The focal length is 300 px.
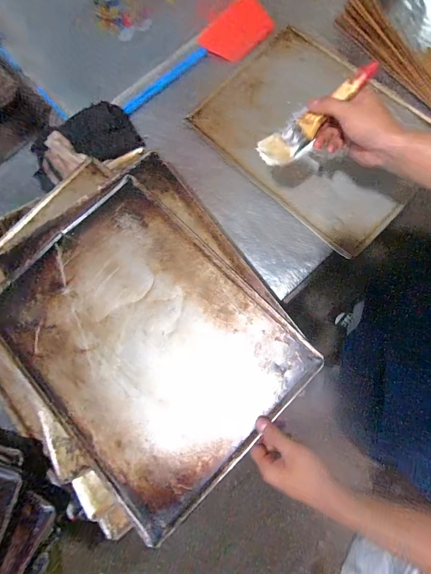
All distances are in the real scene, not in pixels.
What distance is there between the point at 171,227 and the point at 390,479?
0.477 metres

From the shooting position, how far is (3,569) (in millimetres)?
445

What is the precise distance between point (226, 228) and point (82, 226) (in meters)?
0.244

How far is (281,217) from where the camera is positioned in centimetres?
54.5

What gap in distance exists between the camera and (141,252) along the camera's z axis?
51.7 centimetres

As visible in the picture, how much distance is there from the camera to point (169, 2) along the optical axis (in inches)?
23.40

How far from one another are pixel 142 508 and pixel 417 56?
3.035 ft

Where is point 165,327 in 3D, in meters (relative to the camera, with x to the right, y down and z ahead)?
(-0.071, 0.061, 0.483)

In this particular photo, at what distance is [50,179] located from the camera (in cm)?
62.2

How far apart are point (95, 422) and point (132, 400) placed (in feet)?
0.194

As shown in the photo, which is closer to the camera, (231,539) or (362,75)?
(362,75)

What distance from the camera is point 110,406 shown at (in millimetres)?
468

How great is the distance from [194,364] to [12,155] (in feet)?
1.905

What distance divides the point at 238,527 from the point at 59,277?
1.259 meters

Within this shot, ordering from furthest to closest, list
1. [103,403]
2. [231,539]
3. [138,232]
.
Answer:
[231,539] > [138,232] > [103,403]

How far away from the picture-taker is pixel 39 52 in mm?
567

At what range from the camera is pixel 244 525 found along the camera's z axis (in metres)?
1.219

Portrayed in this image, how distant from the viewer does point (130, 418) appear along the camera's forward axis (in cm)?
45.9

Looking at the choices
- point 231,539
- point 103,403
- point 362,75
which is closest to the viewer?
point 362,75

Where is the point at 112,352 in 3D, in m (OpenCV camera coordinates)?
(-0.149, 0.098, 0.485)

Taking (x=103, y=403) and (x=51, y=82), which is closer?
(x=103, y=403)

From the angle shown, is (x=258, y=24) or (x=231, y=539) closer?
(x=258, y=24)

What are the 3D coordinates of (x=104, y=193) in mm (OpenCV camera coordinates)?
(-184, -164, 548)
